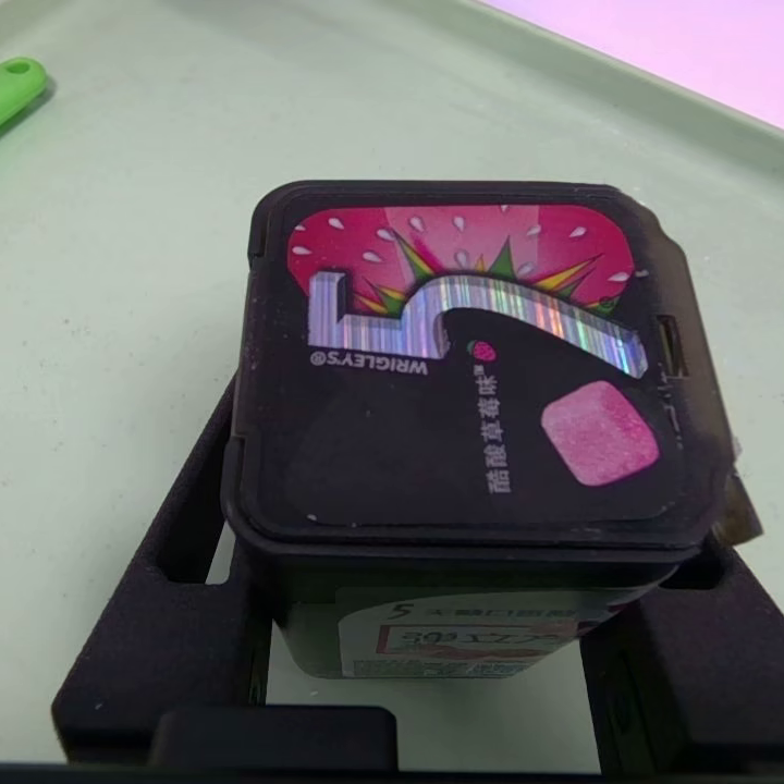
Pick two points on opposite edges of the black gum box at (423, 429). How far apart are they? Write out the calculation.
Real size: about 4.4 cm
Opposite edges: (233, 429), (727, 429)
Apparent size = 727 - 233 = 494 px
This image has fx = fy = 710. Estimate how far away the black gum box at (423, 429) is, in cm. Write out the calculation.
Depth = focal length * real size / apparent size = 710 * 4.4 / 494 = 6.3 cm
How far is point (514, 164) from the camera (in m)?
0.183
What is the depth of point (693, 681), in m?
0.067
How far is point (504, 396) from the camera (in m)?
0.064
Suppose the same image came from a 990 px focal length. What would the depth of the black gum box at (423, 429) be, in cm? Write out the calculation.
Depth = focal length * real size / apparent size = 990 * 4.4 / 494 = 8.8 cm
